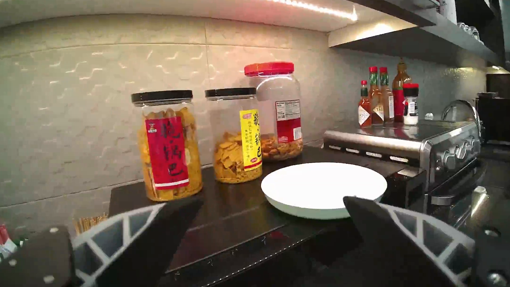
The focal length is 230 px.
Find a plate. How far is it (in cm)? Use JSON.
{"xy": [303, 190], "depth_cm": 36.4}
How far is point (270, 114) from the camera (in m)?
0.511
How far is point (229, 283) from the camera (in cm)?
19.3
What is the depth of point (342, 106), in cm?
84.3
